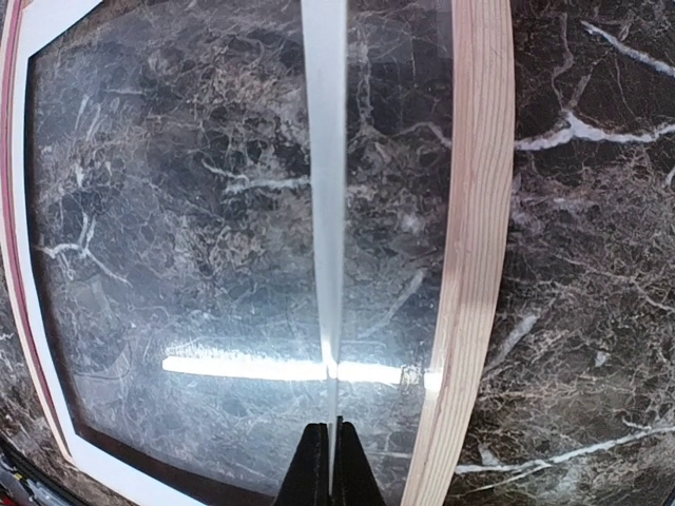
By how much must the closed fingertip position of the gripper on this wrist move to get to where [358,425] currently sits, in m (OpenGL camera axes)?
(0.015, -0.035, -0.076)

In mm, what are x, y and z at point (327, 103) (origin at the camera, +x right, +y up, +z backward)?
(0, 61, -139)

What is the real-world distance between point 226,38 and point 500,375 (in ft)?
0.655

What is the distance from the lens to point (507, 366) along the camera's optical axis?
0.143 m

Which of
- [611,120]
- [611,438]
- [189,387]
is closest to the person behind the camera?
[611,120]

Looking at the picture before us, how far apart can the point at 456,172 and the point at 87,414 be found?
0.331m

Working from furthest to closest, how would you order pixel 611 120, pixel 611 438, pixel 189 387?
pixel 189 387, pixel 611 438, pixel 611 120

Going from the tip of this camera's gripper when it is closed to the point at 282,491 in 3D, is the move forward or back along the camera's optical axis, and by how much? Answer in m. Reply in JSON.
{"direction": "back", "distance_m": 0.033}

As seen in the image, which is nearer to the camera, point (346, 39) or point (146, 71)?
point (346, 39)

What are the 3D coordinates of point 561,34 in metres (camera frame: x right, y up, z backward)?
(0.095, 0.089, -0.106)

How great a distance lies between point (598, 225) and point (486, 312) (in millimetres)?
63

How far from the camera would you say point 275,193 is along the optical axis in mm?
154

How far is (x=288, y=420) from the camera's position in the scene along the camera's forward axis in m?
0.180

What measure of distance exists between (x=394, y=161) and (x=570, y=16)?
0.102 metres

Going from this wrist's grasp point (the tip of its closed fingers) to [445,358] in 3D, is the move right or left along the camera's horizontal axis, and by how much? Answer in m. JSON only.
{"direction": "right", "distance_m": 0.048}

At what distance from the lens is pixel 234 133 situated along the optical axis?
0.153 meters

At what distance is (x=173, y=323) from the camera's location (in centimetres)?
18.7

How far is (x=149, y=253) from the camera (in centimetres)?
18.1

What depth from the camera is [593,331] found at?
12.8cm

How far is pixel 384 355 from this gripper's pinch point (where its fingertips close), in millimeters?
68

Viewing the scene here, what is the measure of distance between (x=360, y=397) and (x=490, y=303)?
8.1 centimetres

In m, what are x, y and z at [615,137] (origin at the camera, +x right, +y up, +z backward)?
(0.117, 0.047, -0.110)

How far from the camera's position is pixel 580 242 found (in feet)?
0.405

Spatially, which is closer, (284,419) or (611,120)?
(611,120)

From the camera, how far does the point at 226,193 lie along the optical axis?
16.0cm

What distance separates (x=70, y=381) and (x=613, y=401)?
0.380 meters

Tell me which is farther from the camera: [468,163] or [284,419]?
[284,419]
